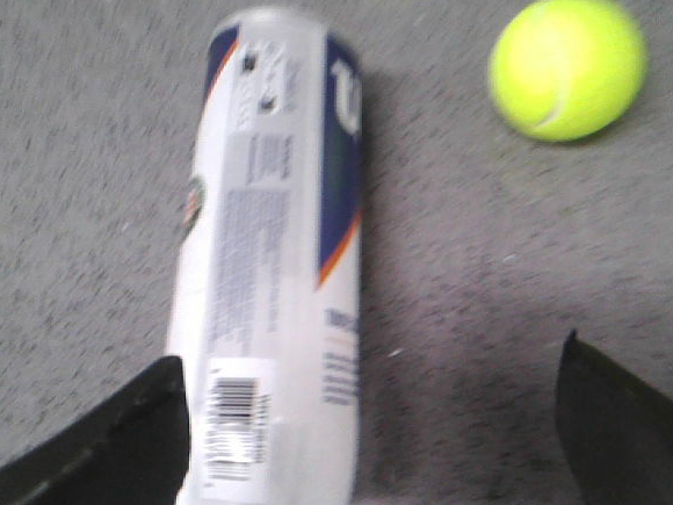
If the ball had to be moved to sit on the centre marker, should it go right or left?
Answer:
left
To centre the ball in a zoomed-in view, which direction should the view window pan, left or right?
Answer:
right
